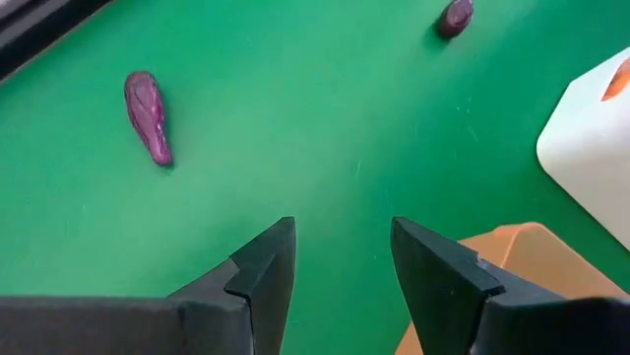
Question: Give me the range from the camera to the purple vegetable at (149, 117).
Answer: 19.3 cm

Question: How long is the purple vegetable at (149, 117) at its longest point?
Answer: 5.6 cm

